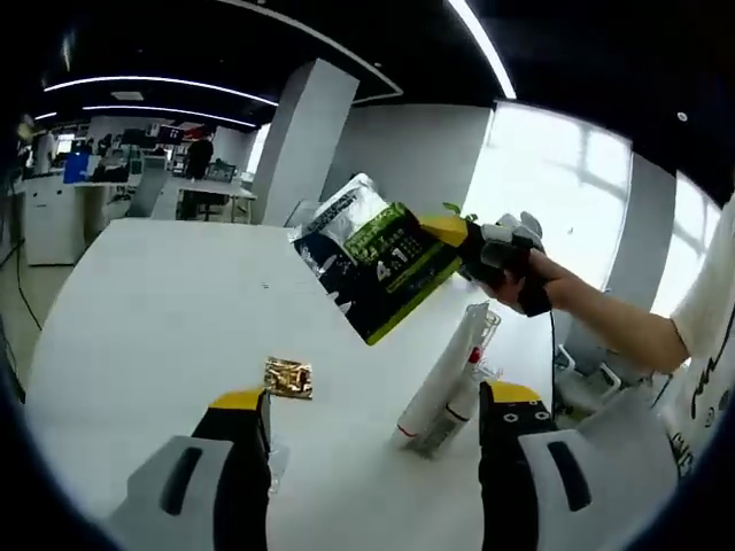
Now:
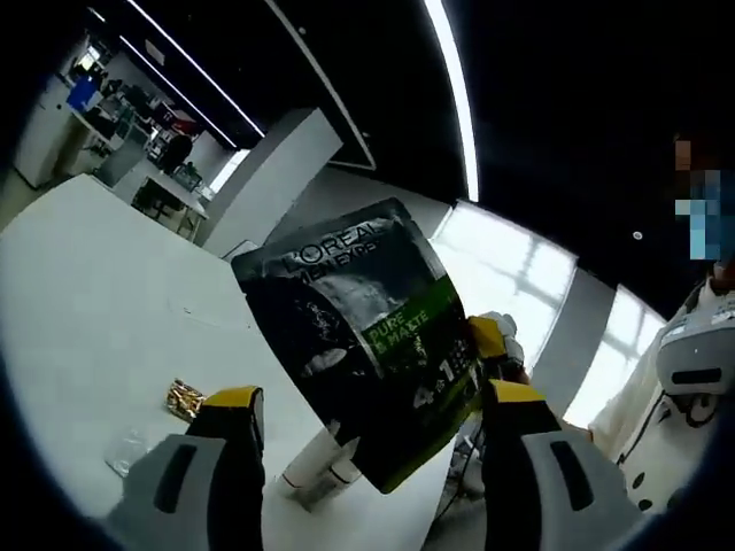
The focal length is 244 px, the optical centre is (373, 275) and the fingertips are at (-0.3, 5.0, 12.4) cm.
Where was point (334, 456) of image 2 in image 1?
[450, 392]
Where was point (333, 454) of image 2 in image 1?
[449, 390]
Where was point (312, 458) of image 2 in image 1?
[426, 400]
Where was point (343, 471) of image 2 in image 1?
[462, 407]
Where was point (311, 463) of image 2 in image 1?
[425, 406]
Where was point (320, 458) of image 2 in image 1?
[434, 399]
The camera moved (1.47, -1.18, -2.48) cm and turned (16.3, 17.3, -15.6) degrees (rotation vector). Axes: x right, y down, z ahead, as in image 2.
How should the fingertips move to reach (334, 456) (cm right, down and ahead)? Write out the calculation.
Match in image 1: (450, 392)
Lens distortion: too large to triangulate
Estimated depth ≈ 19.1 cm
Right of the camera ≈ -3.9 cm
Down from the camera ≈ 18.1 cm
Offset = (right, down, depth) − fingertips = (-3.9, 18.1, 19.1) − (-0.3, 5.0, 12.4) = (-3.6, 13.1, 6.7) cm
Between the fingers? no
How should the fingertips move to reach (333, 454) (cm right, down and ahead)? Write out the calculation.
Match in image 1: (449, 390)
Lens distortion: too large to triangulate
Estimated depth ≈ 19.0 cm
Right of the camera ≈ -3.9 cm
Down from the camera ≈ 17.7 cm
Offset = (right, down, depth) − fingertips = (-3.9, 17.7, 19.0) − (-0.3, 5.0, 12.4) = (-3.6, 12.7, 6.6) cm
Between the fingers? no
